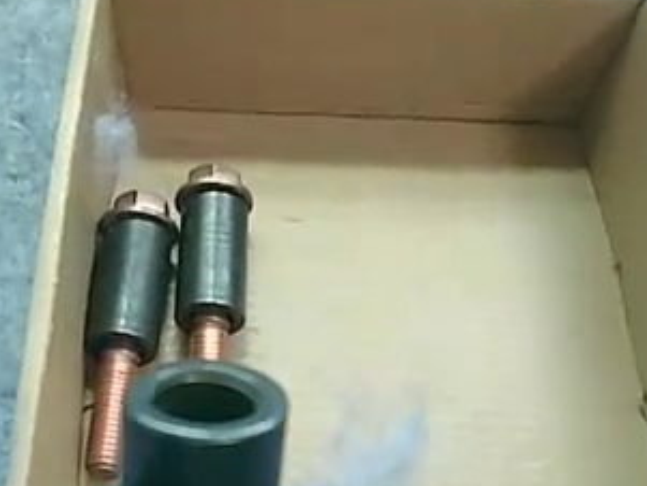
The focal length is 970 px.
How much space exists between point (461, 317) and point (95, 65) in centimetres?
11.4

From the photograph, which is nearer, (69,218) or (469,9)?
(69,218)

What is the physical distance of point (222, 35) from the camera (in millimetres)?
270

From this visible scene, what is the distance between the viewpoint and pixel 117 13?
10.29 inches

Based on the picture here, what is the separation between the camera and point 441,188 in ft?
0.938

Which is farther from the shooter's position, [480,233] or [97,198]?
[480,233]

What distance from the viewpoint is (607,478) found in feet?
0.779

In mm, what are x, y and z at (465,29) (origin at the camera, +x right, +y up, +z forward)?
(38, 57, 274)

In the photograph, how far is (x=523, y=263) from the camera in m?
0.273

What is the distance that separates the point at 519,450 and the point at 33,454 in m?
0.122

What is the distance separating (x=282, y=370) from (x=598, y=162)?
0.114 m

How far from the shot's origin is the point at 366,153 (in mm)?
291

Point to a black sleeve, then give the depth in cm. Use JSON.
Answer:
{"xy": [205, 444], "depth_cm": 10.4}

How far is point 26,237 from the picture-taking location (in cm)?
26.1

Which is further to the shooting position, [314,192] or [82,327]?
[314,192]

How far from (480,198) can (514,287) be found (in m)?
0.031

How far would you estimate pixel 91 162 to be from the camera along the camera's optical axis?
0.772ft

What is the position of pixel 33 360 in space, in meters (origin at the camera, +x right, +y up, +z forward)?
(-0.055, -0.022, 0.181)
